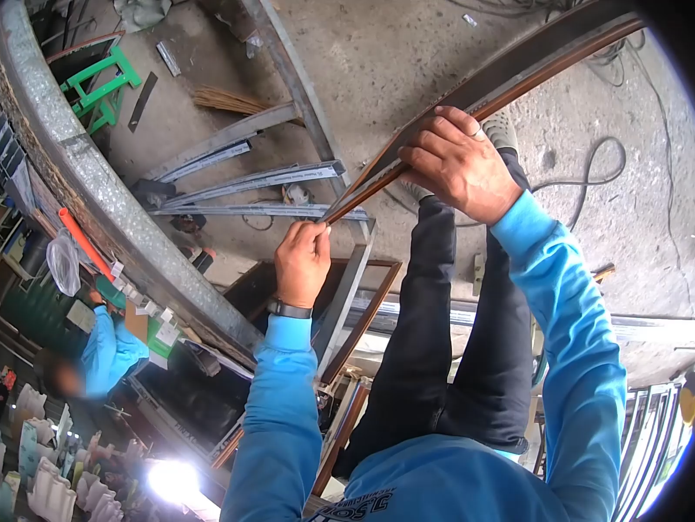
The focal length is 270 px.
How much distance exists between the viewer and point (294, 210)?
0.99m

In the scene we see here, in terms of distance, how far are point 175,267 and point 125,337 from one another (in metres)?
1.40

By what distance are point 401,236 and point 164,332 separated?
97.8 centimetres

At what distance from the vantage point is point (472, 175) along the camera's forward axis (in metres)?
0.24

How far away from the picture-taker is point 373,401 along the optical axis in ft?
1.76

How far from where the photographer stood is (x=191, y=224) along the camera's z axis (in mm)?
1535

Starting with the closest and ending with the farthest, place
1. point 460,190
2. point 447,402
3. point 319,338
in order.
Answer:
1. point 460,190
2. point 447,402
3. point 319,338

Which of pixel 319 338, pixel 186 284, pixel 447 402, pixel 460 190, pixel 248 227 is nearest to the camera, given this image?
pixel 460 190

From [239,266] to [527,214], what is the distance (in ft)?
6.87

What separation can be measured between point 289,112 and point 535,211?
703mm

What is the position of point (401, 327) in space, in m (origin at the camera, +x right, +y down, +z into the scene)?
(0.128, 0.151, 0.600)

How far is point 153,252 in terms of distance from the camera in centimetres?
30.8

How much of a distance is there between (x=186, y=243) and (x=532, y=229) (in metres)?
2.26

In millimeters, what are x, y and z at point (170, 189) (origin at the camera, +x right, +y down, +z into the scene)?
(-1091, -461, 1361)

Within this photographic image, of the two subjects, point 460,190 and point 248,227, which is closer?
point 460,190

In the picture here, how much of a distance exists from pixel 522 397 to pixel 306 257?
463 millimetres

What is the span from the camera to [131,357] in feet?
3.93

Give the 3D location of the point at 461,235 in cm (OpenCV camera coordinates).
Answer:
(48.3, -10.9, 105.4)

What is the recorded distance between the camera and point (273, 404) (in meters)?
0.35

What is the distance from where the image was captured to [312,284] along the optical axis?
15.84 inches

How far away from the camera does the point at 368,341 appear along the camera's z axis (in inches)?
73.18

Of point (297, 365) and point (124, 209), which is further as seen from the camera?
point (297, 365)

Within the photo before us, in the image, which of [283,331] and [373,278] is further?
[373,278]
